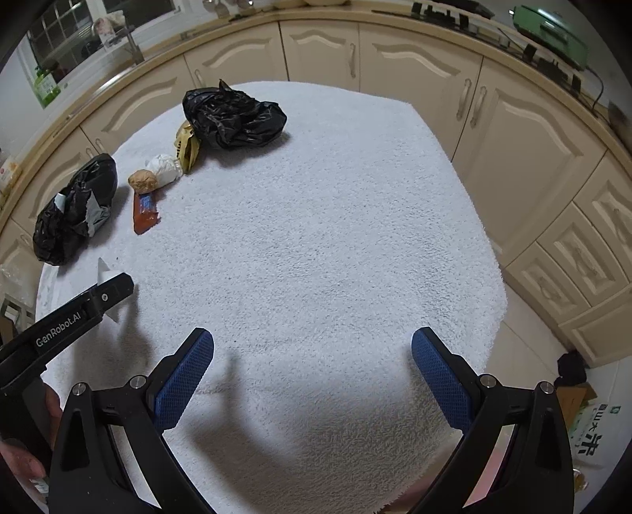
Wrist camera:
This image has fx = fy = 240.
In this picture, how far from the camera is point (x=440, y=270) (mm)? 141 mm
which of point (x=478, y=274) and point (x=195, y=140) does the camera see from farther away point (x=195, y=140)
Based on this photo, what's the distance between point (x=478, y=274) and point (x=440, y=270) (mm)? 30 mm
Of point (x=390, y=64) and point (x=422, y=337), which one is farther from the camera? point (x=390, y=64)
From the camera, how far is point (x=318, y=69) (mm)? 760 mm
